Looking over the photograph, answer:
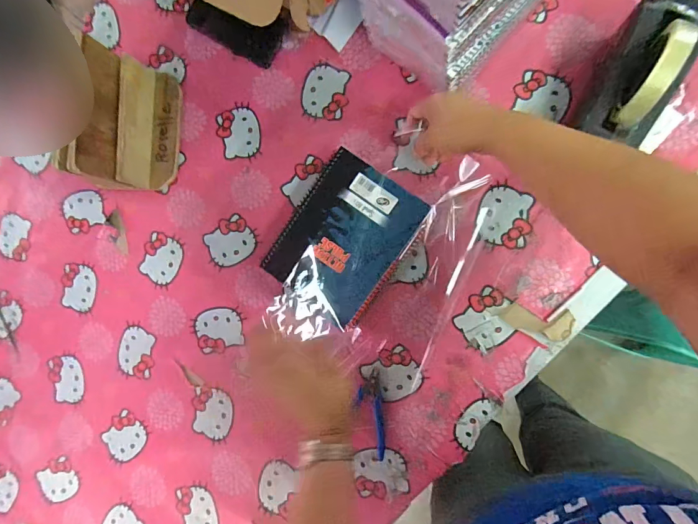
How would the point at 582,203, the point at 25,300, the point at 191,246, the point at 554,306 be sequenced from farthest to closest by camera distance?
the point at 25,300 > the point at 191,246 > the point at 554,306 > the point at 582,203

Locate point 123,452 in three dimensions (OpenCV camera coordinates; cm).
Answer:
(-36.9, 31.2, 62.0)

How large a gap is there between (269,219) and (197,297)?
6.79 inches

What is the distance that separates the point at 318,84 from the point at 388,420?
50.2cm

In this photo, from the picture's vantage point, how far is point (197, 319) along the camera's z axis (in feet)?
1.987

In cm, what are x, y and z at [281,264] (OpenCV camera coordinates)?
(-9.2, 0.3, 51.6)

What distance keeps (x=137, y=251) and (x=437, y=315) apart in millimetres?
490

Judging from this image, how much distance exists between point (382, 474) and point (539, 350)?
0.919 ft

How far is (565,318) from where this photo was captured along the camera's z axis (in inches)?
19.47

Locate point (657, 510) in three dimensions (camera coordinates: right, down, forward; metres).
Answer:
(0.162, 0.131, 0.199)

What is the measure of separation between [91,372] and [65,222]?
0.260 meters

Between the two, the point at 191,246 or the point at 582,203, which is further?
the point at 191,246

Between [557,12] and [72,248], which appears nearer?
[557,12]

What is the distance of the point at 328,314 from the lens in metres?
0.498

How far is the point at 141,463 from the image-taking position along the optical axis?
61.7cm

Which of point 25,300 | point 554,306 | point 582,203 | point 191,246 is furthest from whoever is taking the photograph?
point 25,300

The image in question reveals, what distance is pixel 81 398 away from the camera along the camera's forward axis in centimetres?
64.8

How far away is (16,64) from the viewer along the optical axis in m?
1.172

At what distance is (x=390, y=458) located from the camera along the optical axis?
1.772 feet

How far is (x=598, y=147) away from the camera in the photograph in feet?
1.007

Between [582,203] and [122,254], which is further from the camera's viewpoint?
[122,254]

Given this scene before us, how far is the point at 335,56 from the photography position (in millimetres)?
557

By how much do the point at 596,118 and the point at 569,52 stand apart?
122mm
